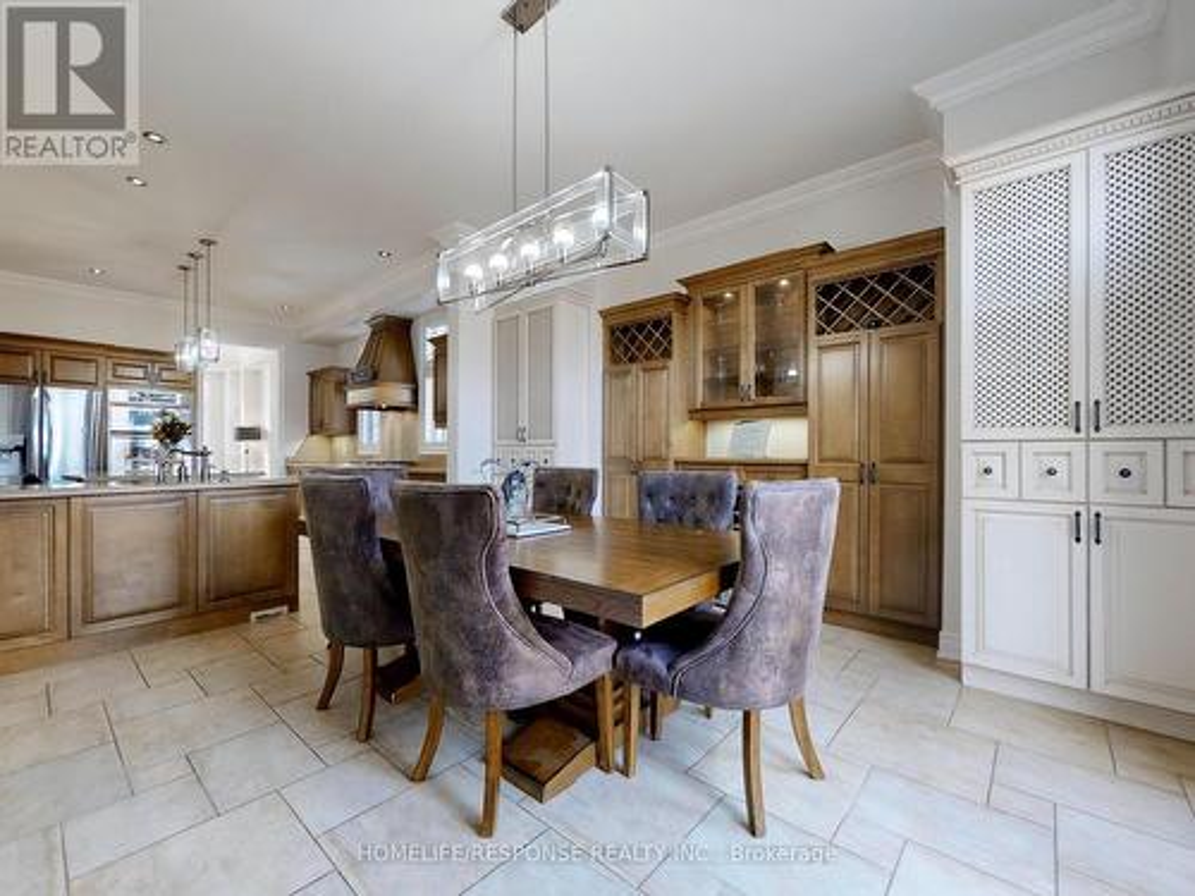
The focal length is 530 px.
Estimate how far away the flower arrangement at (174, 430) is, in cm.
376.0
